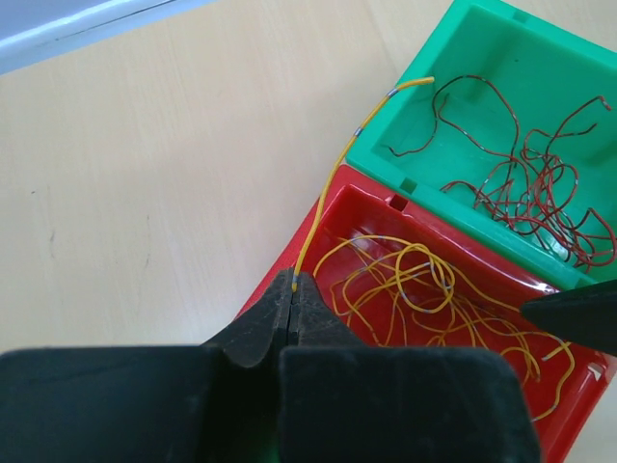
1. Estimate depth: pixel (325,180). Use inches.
Somewhere near 10.7 in.
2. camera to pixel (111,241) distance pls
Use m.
Close to 0.278 m.
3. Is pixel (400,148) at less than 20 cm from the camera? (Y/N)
N
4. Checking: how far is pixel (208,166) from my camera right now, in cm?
28.2 cm from the camera.
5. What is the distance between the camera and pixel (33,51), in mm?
Maybe 325 mm.
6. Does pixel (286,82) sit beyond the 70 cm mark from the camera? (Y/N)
N
